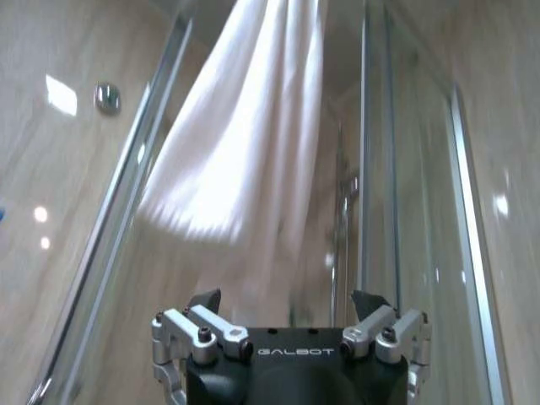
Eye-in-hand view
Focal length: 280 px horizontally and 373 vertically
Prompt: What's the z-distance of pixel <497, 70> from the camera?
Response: 34.7 in

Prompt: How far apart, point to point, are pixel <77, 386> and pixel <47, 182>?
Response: 23.4 in

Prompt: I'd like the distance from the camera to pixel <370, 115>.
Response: 26.0 in

